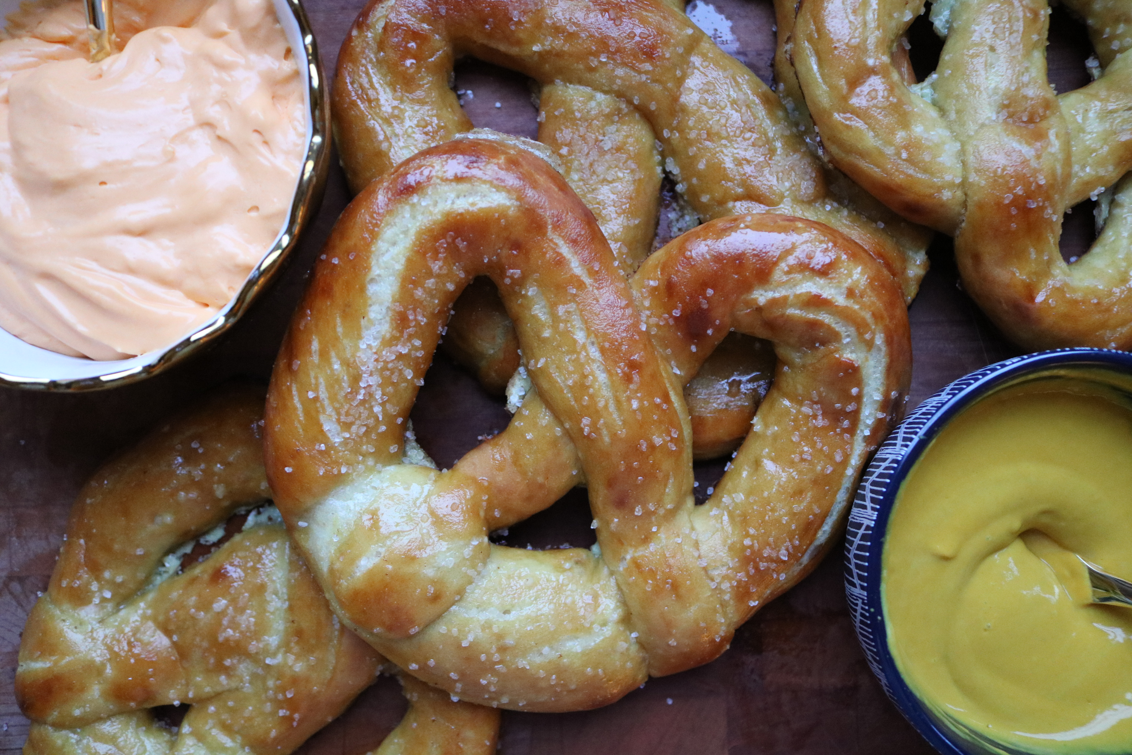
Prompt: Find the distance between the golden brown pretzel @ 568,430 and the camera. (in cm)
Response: It's about 24.2 centimeters away.

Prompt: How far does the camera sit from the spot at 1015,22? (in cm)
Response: The camera is 24.6 centimeters from the spot at 1015,22.

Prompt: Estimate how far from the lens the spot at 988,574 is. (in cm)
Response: Depth: 24.0 centimeters.

